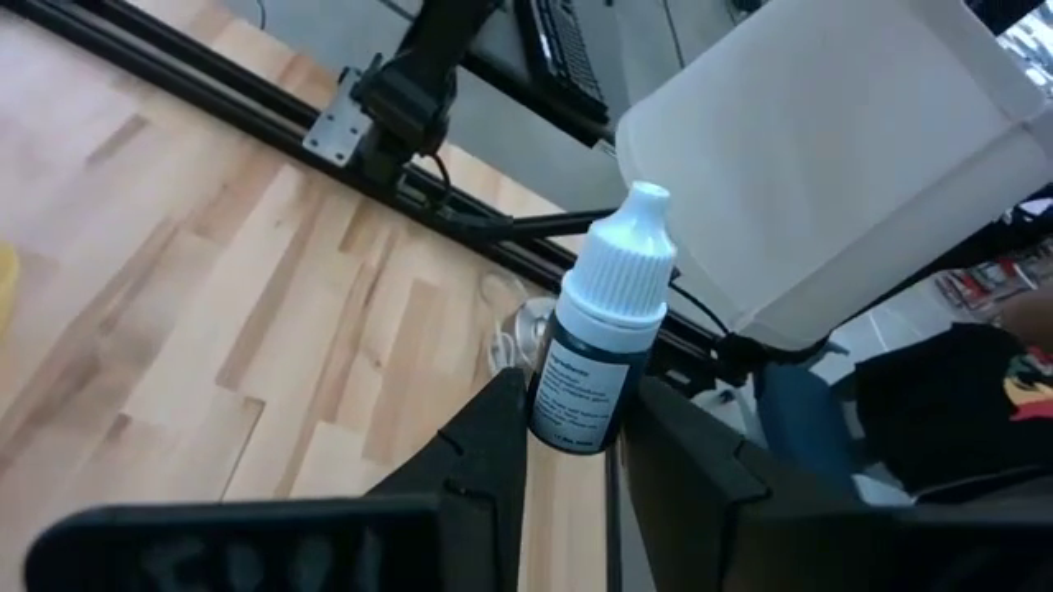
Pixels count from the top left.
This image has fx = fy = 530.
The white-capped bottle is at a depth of 8.3 centimetres.
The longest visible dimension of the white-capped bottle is 4.7 centimetres.
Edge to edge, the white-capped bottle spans 1.7 centimetres.
